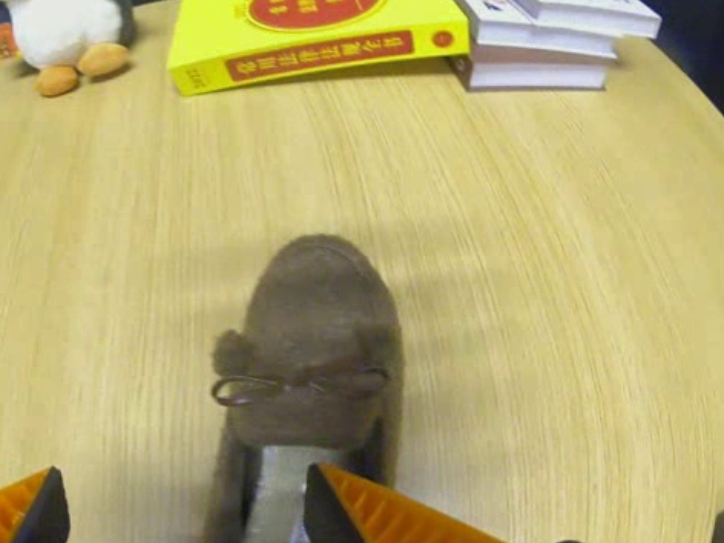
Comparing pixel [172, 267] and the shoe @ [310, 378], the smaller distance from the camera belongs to the shoe @ [310, 378].
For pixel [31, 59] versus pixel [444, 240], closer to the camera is pixel [444, 240].
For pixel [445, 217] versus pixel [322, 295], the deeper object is pixel [445, 217].
